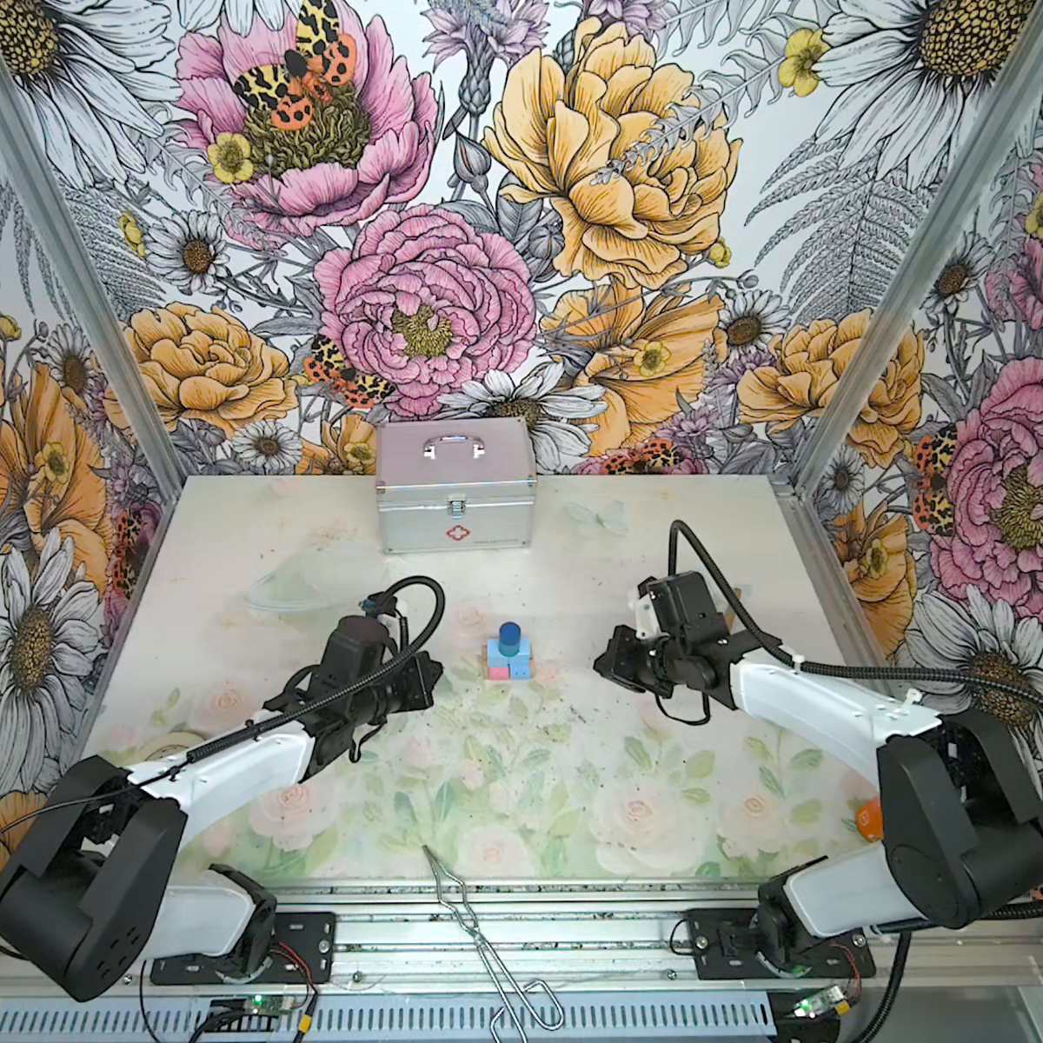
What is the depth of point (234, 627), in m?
1.03
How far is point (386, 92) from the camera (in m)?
0.79
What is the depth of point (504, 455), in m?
1.07
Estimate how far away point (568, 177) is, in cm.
87.2
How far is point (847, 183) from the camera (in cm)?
87.8
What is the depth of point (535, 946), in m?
0.77
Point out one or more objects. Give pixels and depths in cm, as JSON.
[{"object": "metal wire tongs", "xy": [537, 1006], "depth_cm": 72.1}, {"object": "silver aluminium case", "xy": [441, 489], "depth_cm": 103.2}]
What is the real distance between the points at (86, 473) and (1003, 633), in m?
1.26
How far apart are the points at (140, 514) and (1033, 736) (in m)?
1.32
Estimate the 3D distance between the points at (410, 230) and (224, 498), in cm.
58.0
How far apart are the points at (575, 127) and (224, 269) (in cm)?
51.7
